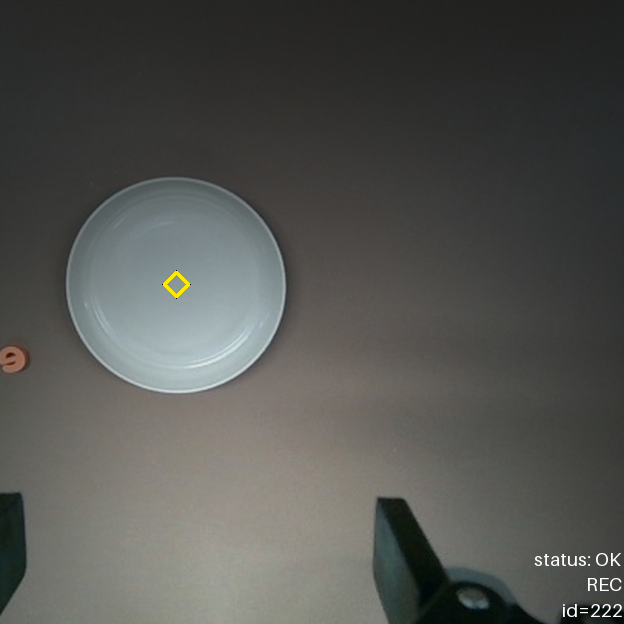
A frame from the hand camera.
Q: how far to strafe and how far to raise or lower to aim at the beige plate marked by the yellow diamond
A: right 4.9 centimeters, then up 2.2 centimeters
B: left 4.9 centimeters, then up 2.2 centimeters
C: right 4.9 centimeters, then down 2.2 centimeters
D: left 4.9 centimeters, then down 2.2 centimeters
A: B
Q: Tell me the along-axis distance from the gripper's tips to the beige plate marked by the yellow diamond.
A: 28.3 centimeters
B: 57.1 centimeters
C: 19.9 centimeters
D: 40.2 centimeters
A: D
